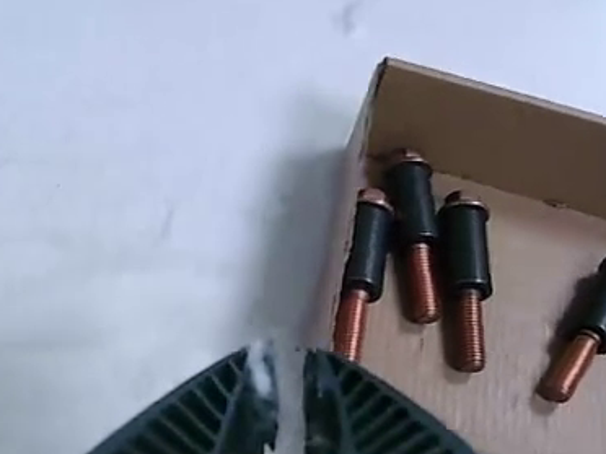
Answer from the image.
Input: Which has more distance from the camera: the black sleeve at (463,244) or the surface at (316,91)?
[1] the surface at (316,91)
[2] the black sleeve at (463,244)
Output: 1
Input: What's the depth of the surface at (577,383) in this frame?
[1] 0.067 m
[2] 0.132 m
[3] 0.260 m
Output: 3
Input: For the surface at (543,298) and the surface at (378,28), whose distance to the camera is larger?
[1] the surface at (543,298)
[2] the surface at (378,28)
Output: 2
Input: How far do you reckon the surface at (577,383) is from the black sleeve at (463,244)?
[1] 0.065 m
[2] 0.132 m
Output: 1
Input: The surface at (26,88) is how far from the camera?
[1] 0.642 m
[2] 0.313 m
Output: 2
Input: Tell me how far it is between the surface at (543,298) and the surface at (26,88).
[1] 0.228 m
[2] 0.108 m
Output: 1
